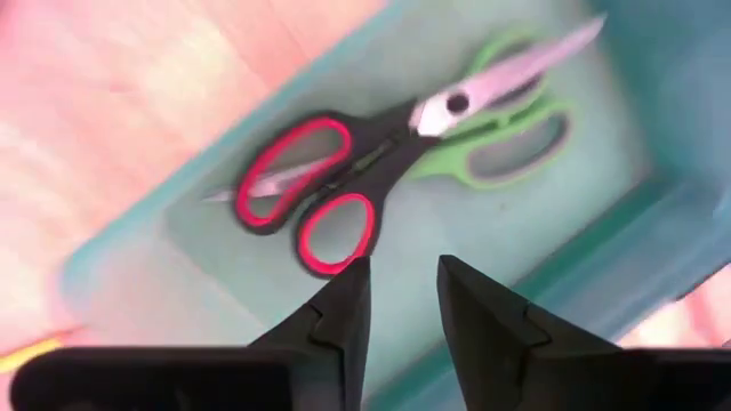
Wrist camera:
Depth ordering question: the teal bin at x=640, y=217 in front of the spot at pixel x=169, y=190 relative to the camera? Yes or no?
No.

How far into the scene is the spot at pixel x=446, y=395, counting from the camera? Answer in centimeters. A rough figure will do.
The camera is 22 cm from the spot at pixel x=446, y=395.

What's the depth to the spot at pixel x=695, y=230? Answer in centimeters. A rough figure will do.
That's 20 cm.

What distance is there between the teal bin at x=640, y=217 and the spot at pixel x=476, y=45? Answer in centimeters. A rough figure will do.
Just about 14 cm.

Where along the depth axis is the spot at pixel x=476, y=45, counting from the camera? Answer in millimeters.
I'd say 190 mm.

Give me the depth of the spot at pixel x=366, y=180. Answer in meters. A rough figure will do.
That's 0.18 m.

